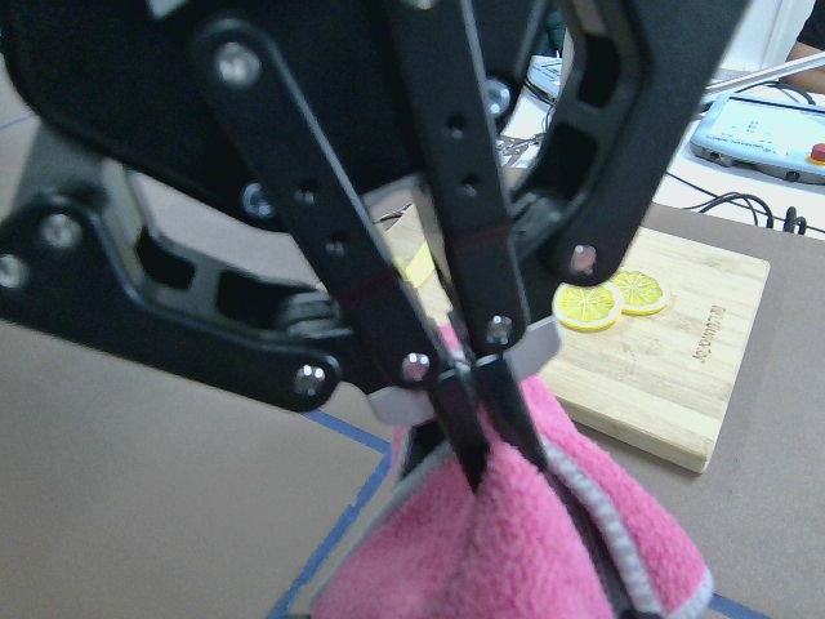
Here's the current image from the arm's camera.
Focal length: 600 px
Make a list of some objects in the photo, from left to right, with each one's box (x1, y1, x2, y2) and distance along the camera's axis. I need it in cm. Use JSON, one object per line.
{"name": "wooden cutting board", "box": [387, 213, 770, 472], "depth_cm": 41.9}
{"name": "yellow lemon slice", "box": [552, 282, 623, 331], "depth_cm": 47.5}
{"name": "yellow lemon slice", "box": [610, 270, 670, 316], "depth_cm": 48.7}

